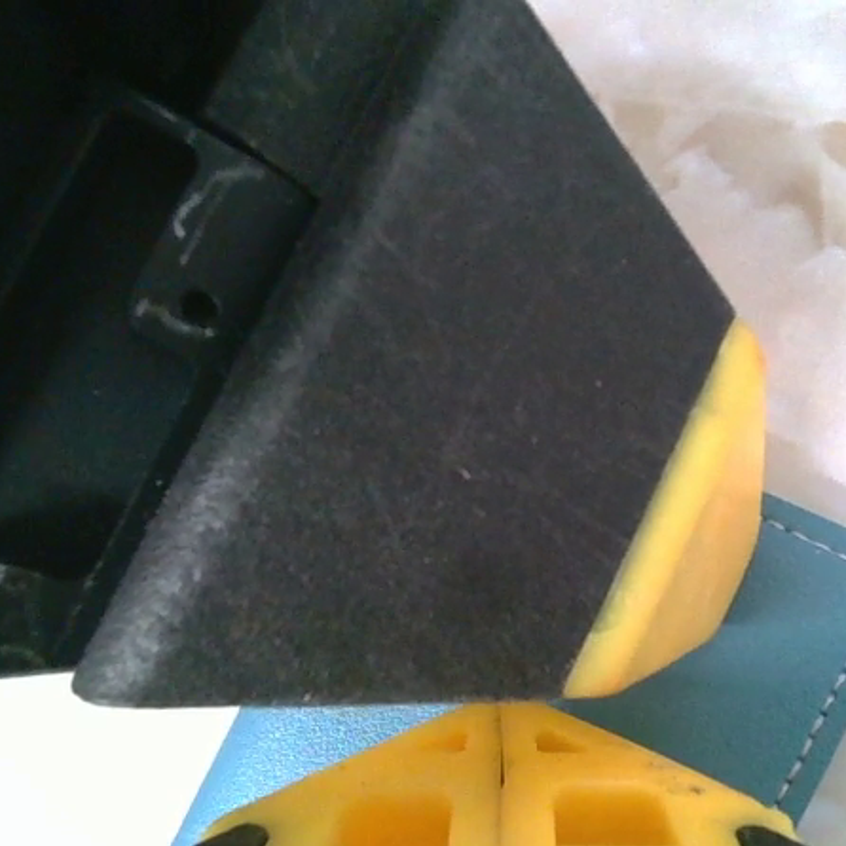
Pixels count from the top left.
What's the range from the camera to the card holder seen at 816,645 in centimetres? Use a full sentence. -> By my estimate, the card holder seen at 816,645 is 9.0 cm from the camera.
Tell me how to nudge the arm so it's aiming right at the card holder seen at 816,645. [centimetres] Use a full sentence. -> To aim the arm at the card holder seen at 816,645, jog it 3.8 cm right and 1.3 cm up.
